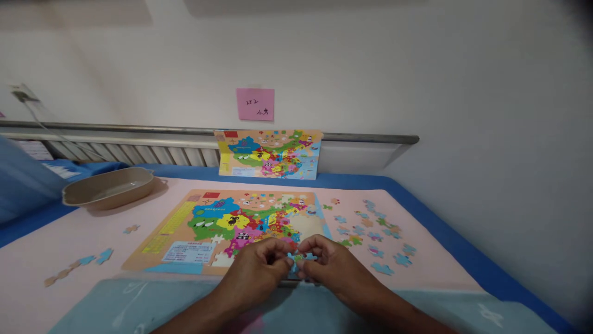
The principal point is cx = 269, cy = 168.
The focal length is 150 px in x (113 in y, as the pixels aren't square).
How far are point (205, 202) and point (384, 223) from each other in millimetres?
531

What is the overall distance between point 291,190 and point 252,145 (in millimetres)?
291

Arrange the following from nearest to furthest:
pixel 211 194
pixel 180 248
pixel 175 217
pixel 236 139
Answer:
pixel 180 248, pixel 175 217, pixel 211 194, pixel 236 139

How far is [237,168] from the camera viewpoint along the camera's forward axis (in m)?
0.66

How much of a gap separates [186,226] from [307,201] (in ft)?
1.21

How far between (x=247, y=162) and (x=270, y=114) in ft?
0.93

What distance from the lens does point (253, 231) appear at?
374mm

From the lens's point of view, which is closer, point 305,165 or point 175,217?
point 175,217

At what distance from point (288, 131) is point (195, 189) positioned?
0.46 m

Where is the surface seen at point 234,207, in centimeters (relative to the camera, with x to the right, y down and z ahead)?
(-11.0, 16.4, 46.0)

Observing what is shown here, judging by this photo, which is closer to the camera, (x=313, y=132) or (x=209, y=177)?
(x=313, y=132)

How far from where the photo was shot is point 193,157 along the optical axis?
0.73m

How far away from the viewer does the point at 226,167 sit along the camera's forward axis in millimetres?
663

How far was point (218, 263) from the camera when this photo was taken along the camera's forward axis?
1.010 feet

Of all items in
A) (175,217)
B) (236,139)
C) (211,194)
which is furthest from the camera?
(236,139)

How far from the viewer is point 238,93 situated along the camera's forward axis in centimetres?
54.2

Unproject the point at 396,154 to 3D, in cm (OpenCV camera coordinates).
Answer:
(54.3, -8.3, 62.8)

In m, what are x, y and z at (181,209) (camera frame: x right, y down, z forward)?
(-0.278, 0.169, 0.458)

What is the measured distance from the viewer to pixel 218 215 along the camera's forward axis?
43.0 cm

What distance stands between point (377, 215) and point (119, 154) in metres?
1.22

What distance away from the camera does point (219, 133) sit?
0.59m

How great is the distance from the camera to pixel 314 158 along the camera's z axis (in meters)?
0.60
